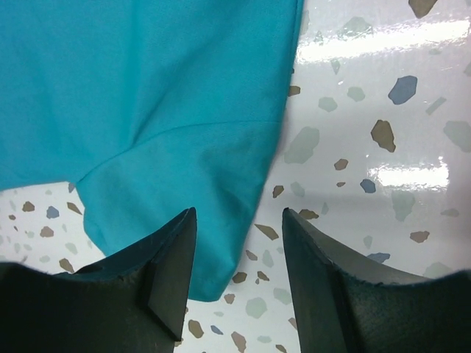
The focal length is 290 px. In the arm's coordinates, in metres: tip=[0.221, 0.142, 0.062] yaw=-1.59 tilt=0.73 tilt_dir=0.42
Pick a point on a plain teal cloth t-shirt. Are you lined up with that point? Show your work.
Plain teal cloth t-shirt: at (144, 102)
Where the gripper would land, going straight down: (266, 191)
Offset right in the image ≈ -0.085 m
Offset up in the image ≈ 0.058 m
Image right, in the arm's axes = (cos(yaw), sin(yaw)) = (cos(-1.59), sin(-1.59)) = (-0.019, -1.000)
Image up, in the arm's axes = (-sin(yaw), cos(yaw)) = (1.000, -0.019)
Move = offset right * image right + offset up * image up = -0.085 * (-0.019, -1.000) + 0.058 * (1.000, -0.019) = (0.060, 0.084) m
New position = tip + move = (0.221, 0.142) + (0.060, 0.084) = (0.281, 0.226) m
Length of the move = sqrt(0.060^2 + 0.084^2) = 0.103 m
Lined up (within 0.02 m)? 0.103 >= 0.02, so no
